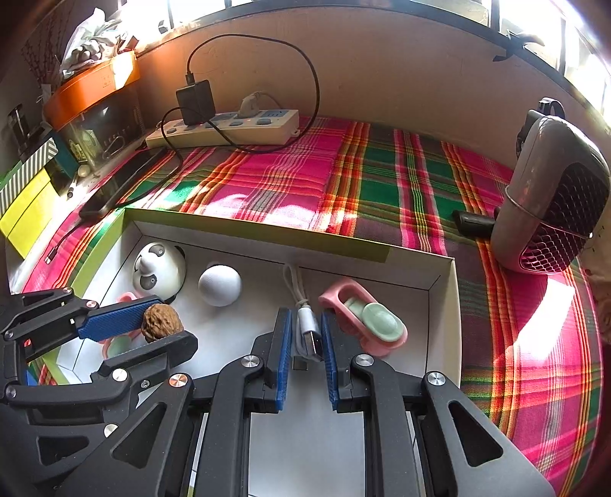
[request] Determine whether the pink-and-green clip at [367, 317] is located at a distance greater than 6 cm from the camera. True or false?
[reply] True.
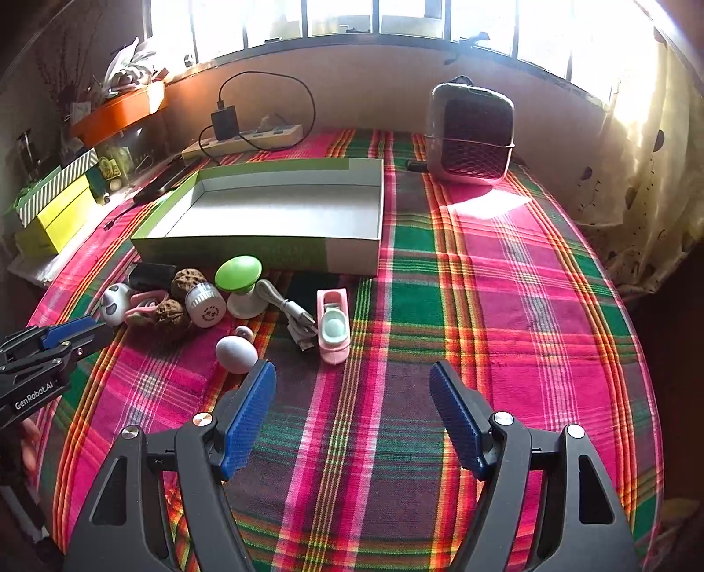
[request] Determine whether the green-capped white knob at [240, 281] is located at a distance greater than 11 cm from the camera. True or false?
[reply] True.
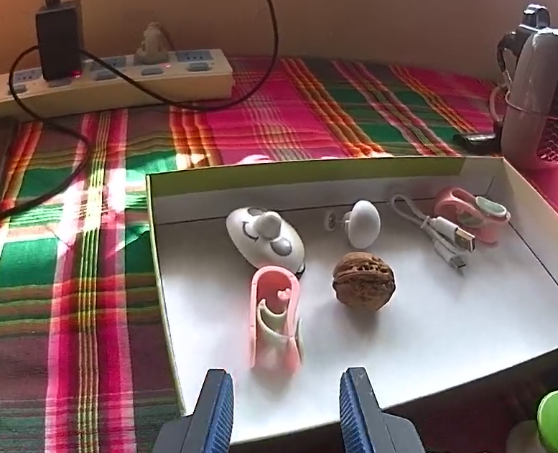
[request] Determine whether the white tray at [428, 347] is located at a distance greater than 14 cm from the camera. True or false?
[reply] True.
